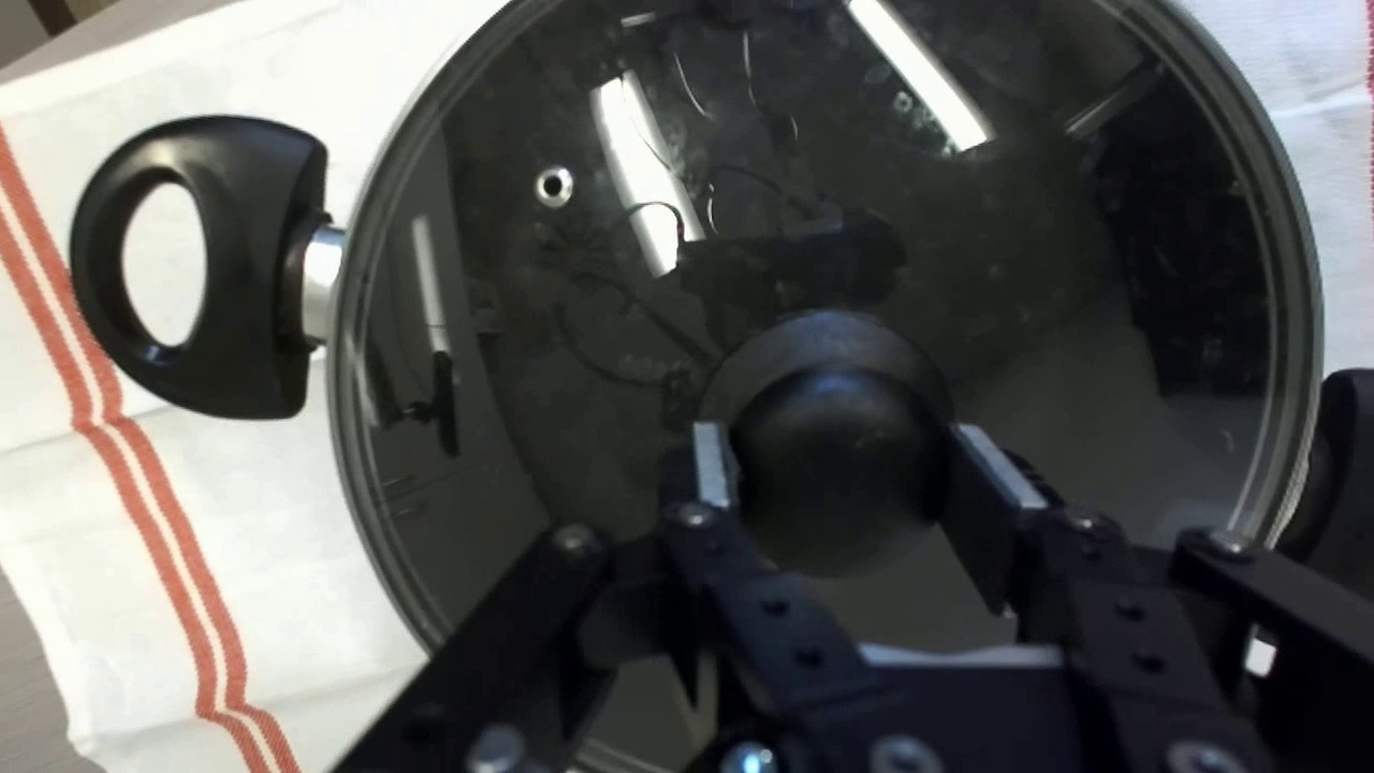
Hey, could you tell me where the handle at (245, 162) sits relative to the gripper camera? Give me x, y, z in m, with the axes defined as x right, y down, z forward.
-0.113, -0.058, 0.201
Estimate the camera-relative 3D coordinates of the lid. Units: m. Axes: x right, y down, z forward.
0.070, -0.052, 0.185
